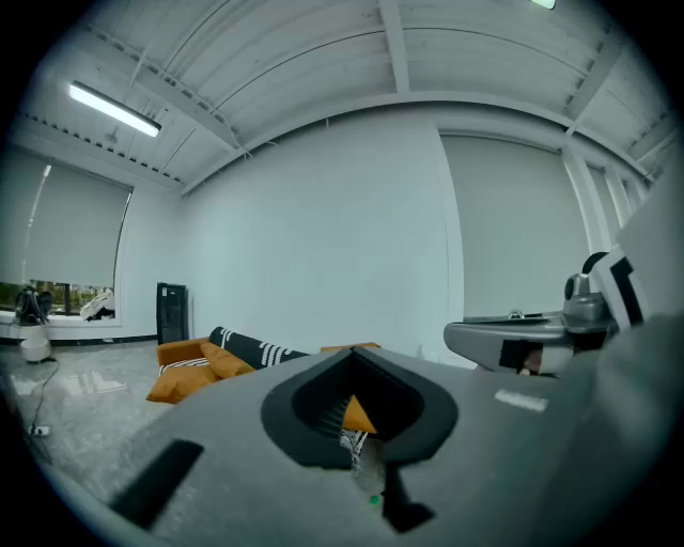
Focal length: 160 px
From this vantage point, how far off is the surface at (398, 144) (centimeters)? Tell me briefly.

The camera sees the surface at (398, 144) at a depth of 98.5 cm.

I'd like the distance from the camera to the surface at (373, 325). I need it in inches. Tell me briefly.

The camera is separated from the surface at (373, 325) by 36.7 in.

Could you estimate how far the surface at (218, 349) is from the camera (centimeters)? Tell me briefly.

The surface at (218, 349) is at a depth of 84.3 cm.

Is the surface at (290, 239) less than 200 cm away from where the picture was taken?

yes

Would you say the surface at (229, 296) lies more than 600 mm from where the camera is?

yes

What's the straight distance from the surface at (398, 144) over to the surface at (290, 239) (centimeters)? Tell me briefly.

The Euclidean distance from the surface at (398, 144) to the surface at (290, 239) measures 109.4 cm.

